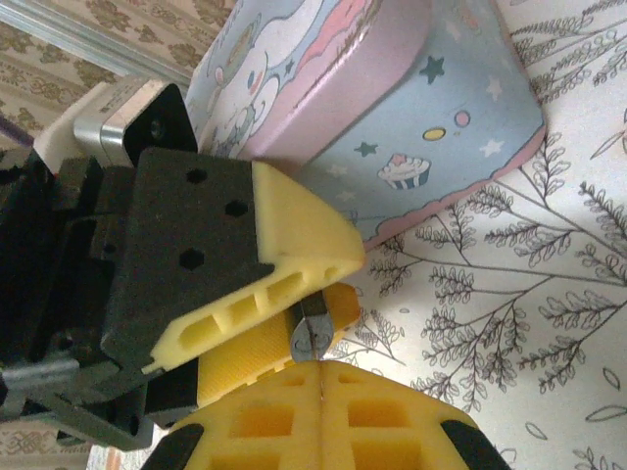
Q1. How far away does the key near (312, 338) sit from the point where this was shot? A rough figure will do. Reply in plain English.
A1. Close to 11 centimeters.

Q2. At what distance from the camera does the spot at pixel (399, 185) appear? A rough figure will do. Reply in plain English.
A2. Approximately 13 centimeters.

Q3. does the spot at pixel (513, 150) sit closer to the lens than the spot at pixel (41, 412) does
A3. No

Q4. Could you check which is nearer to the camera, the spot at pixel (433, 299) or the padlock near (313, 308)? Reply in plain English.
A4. The padlock near (313, 308) is in front.

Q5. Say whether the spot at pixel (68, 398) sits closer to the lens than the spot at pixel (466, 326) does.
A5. Yes

